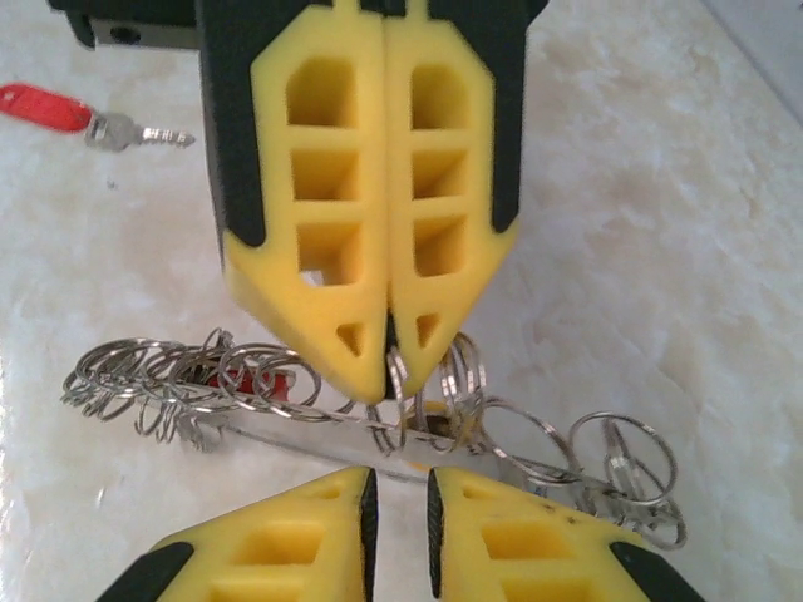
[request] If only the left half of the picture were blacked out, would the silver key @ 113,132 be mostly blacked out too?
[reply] yes
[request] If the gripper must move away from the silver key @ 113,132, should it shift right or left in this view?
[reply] right
